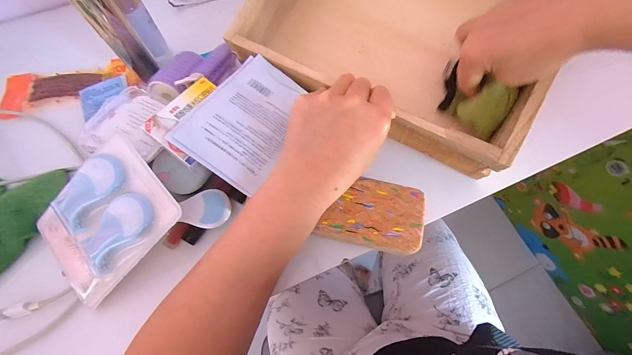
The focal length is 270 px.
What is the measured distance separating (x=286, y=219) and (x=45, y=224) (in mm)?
244

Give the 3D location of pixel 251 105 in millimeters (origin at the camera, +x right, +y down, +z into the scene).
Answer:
(-65, -73, 269)

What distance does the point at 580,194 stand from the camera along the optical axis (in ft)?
2.359

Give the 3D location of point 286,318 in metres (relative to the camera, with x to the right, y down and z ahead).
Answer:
(-0.052, 0.249, 0.470)

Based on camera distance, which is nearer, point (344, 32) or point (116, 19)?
point (116, 19)

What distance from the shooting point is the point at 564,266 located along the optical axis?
854 mm

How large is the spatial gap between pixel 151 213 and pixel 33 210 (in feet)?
0.499

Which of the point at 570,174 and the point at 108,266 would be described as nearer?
the point at 108,266

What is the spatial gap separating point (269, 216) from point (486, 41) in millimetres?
223

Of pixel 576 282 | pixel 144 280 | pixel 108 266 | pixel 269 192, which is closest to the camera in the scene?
pixel 269 192

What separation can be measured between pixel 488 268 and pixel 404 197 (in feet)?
3.604

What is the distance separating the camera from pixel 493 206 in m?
1.056

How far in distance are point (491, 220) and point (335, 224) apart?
3.550 ft

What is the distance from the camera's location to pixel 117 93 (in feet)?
1.022

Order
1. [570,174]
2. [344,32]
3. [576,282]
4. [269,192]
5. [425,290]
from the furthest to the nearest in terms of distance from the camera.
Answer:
[576,282], [570,174], [425,290], [344,32], [269,192]

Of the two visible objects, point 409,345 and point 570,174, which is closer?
point 409,345

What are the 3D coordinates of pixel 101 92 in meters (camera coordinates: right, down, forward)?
(-0.256, -0.102, 0.318)

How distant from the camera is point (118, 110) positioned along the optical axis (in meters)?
0.289

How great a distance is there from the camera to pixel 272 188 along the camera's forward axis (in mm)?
211

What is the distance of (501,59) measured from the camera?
0.215 meters

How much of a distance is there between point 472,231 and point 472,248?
0.072m

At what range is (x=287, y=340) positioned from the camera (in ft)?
1.470

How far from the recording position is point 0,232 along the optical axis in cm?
26.4
